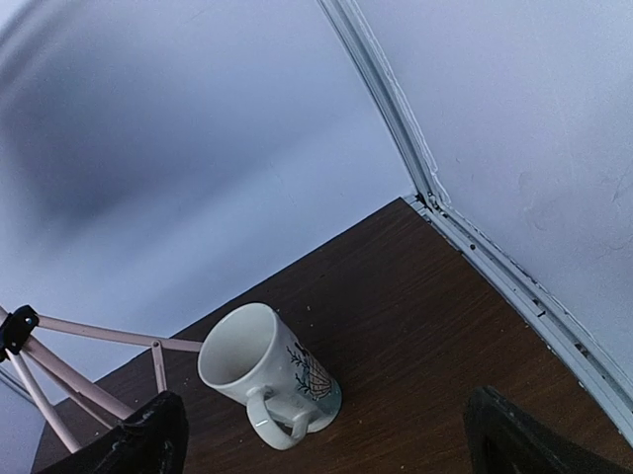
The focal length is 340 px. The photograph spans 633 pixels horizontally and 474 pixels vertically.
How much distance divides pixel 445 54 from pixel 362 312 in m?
0.321

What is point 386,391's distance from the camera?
1.056 feet

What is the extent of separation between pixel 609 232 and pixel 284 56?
1.505 feet

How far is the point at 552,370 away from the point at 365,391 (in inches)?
7.65

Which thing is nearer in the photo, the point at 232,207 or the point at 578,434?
the point at 578,434

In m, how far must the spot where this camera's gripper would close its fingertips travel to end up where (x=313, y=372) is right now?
0.223

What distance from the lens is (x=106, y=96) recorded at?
0.416m

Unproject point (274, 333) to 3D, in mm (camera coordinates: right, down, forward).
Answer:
(-38, 81, 267)

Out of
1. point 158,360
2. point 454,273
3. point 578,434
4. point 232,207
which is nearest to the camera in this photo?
point 578,434

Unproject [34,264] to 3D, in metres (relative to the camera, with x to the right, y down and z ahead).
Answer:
(-0.580, 0.060, 0.505)

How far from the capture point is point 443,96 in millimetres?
346

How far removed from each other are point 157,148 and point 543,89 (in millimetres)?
504

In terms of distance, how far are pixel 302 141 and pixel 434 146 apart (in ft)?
0.668

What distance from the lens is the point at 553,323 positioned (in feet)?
0.913

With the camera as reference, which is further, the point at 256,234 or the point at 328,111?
the point at 256,234

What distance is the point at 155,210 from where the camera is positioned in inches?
20.33

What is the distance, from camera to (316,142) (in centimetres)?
51.8

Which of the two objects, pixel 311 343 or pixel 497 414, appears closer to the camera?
pixel 497 414

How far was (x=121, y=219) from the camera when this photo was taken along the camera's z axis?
511 millimetres

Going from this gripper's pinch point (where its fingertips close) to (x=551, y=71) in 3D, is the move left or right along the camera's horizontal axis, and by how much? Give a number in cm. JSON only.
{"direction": "right", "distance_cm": 15.2}

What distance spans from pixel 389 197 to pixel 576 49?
452 mm

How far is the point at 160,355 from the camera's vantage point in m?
0.352

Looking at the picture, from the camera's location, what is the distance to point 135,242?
53.4 cm

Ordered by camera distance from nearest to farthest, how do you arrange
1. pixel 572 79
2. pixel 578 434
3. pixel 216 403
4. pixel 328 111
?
1. pixel 572 79
2. pixel 578 434
3. pixel 216 403
4. pixel 328 111

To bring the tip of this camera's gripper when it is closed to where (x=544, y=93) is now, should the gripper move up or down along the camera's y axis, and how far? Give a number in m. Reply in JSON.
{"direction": "up", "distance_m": 0.156}

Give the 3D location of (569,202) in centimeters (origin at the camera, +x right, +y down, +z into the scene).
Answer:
(20.6, -2.6, 22.6)

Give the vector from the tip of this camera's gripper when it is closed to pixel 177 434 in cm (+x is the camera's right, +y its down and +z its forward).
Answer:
(-4.5, 0.6, -0.8)
